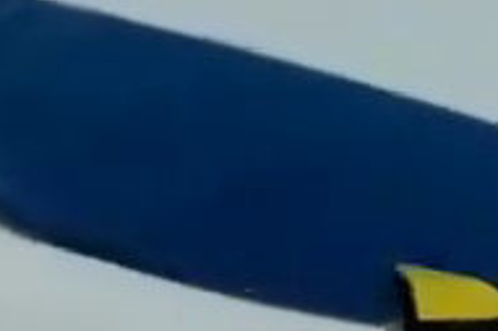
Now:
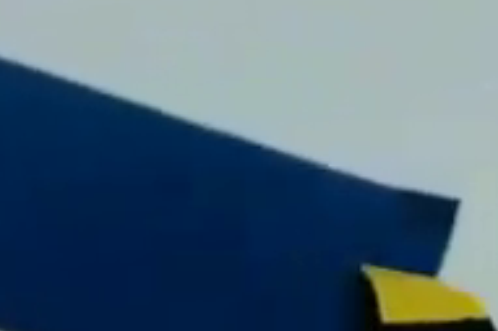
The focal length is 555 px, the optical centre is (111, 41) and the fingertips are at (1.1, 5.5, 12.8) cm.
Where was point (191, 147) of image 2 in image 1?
[376, 115]
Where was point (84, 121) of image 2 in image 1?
[268, 92]
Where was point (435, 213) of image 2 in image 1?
out of view
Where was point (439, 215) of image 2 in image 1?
out of view
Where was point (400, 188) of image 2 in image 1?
out of view
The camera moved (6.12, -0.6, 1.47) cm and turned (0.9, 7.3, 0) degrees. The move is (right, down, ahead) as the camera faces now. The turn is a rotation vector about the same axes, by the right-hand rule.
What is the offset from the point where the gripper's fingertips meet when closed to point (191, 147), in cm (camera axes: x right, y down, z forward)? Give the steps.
In image 1: (376, 115)
Lens distortion: too large to triangulate
Estimated depth ≈ 21.1 cm
Right of the camera = (x − centre x) × depth ÷ focal length = (191 − 111) × 21.1 ÷ 555 = 3.0 cm
Down from the camera = (y − centre y) × depth ÷ focal length = (147 − 41) × 21.1 ÷ 555 = 4.0 cm
Offset = (right, down, depth) − fingertips = (3.0, 4.0, 21.1) − (1.1, 5.5, 12.8) = (1.9, -1.5, 8.3) cm
Would the fingertips close on that exact spot? no
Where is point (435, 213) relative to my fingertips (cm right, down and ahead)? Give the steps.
In image 1: out of view, so can't triangulate
Estimated depth ≈ 16.0 cm
Right of the camera ≈ 11.1 cm
Down from the camera ≈ 5.9 cm
Offset = (right, down, depth) − fingertips = (11.1, 5.9, 16.0) − (1.1, 5.5, 12.8) = (10.0, 0.4, 3.2) cm
Would the fingertips close on that exact spot? no
